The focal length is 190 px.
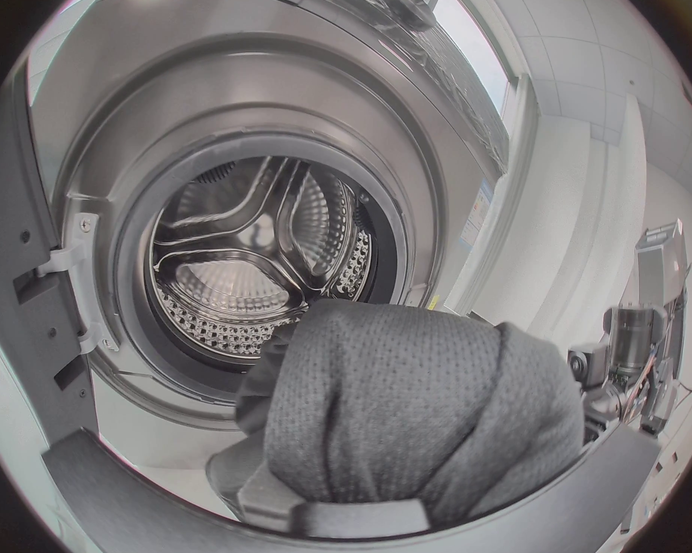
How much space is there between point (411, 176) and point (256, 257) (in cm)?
37.8

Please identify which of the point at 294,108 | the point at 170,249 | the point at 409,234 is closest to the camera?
the point at 294,108

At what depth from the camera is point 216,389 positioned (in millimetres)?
195

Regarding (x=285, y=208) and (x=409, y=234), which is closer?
(x=409, y=234)

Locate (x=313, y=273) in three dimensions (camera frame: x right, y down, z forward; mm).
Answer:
(-94, -8, 551)

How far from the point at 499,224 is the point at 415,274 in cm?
187.2

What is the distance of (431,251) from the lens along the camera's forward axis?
26.3 centimetres

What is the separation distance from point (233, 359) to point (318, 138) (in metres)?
0.310

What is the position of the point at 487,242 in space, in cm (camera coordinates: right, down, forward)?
(125.0, -30.6, 147.1)

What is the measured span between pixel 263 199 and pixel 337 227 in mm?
206

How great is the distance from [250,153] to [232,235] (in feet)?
1.058

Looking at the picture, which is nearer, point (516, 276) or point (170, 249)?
point (170, 249)

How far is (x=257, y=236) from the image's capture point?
40.8cm

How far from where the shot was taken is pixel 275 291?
1.654ft

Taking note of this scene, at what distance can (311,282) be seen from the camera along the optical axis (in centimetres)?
55.5

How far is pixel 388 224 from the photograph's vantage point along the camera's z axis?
0.676 ft

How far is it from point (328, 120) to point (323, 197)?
34.5 cm

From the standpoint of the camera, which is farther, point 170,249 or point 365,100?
point 170,249

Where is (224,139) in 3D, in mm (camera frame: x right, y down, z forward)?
(-81, -91, 99)

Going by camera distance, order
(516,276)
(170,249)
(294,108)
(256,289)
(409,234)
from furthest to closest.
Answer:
(516,276) > (256,289) > (170,249) > (409,234) > (294,108)

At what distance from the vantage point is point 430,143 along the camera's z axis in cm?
17.3

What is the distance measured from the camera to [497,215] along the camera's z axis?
1.396 metres

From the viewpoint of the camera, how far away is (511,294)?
1691 millimetres
